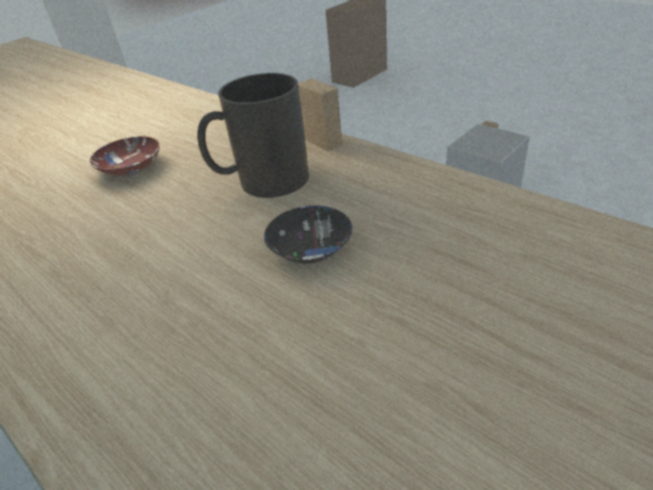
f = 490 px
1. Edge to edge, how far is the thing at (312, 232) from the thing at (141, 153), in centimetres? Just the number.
22.8
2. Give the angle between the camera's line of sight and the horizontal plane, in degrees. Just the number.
39
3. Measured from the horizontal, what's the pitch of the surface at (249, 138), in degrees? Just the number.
89
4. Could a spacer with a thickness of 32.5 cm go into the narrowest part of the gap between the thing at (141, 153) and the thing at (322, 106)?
No
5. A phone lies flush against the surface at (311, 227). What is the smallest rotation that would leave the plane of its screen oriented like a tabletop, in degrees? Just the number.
0
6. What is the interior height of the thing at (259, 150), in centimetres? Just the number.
11.4
